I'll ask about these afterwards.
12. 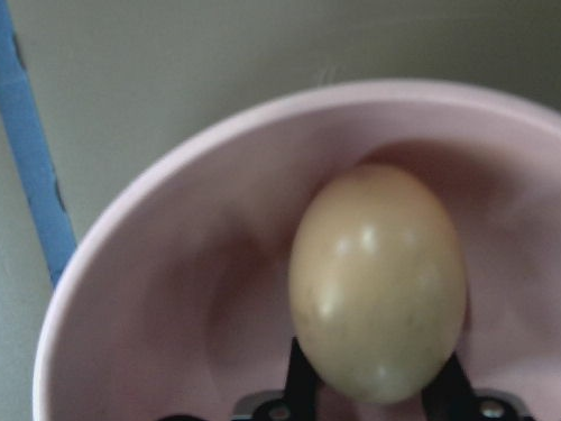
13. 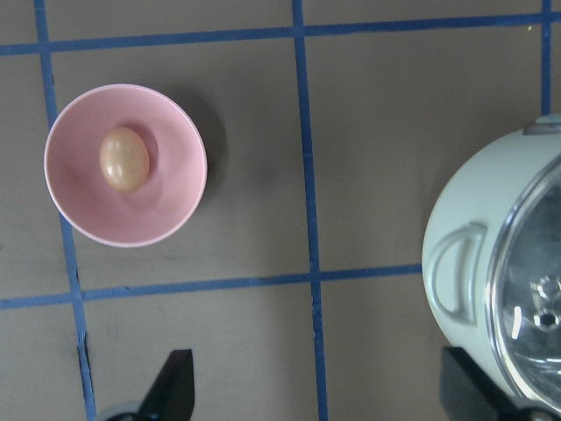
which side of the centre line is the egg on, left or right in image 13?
left
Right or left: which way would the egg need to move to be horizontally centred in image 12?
left
